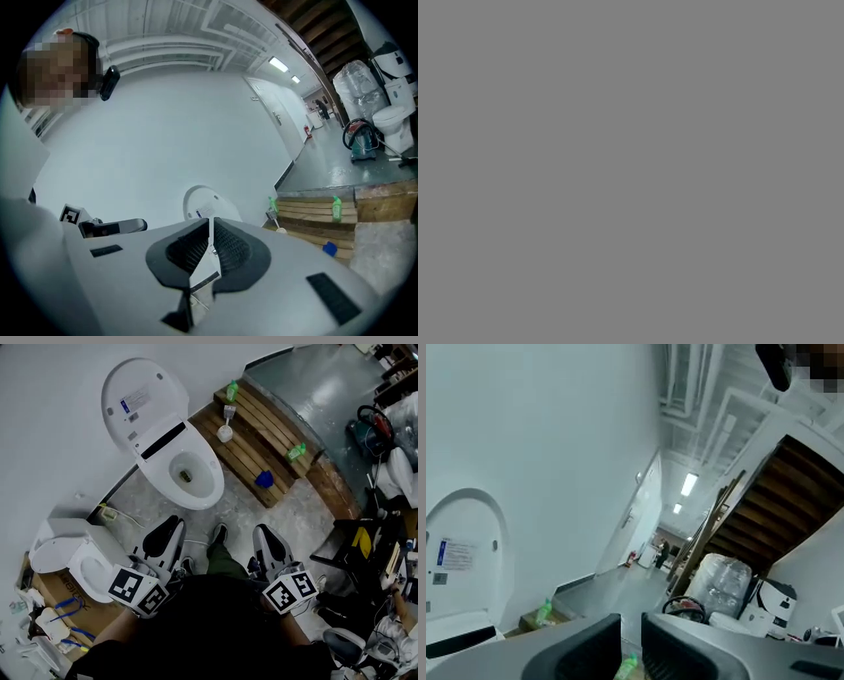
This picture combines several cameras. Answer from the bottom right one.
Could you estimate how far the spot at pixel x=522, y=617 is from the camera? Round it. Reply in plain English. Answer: Looks like 1.00m.
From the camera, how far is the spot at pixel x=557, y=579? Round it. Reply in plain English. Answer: 1.33m, roughly.
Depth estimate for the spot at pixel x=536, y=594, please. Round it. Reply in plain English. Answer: It's roughly 1.11m from the lens.
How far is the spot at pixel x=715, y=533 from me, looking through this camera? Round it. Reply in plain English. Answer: 2.83m.
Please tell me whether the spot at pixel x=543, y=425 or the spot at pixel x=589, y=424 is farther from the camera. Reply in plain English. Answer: The spot at pixel x=589, y=424 is further away.
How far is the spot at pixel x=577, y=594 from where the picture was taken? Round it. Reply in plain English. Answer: Looks like 1.68m.
